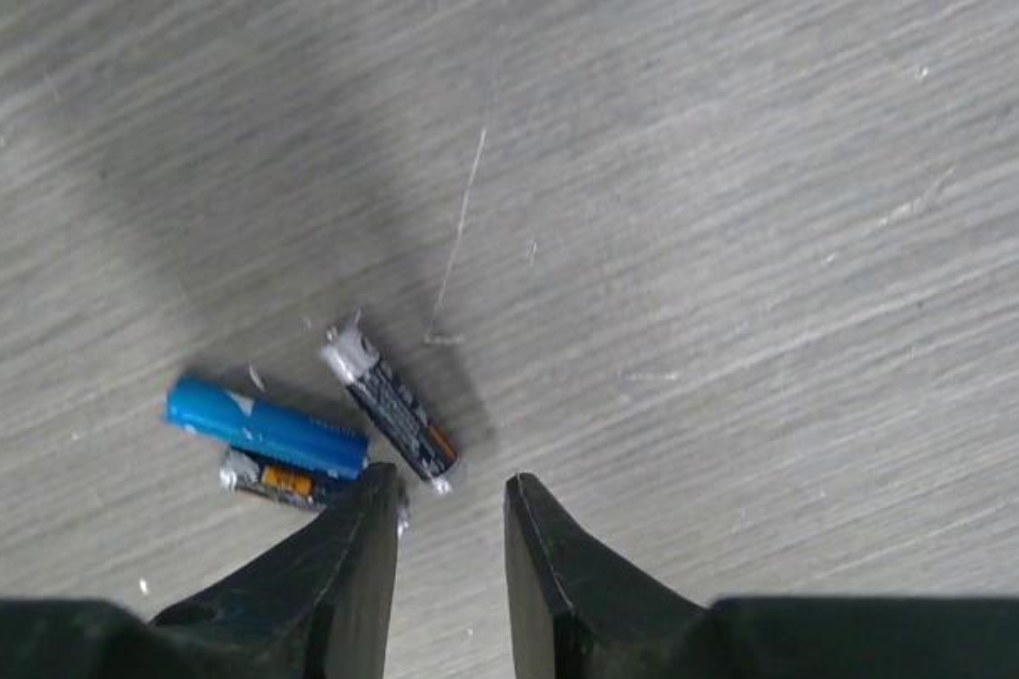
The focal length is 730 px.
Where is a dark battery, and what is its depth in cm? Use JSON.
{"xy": [394, 409], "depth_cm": 15.3}
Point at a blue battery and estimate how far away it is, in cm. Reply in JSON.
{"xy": [265, 430], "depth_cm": 15.1}
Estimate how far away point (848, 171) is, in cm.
14.6
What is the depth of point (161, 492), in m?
0.166
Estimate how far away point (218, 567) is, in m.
0.175
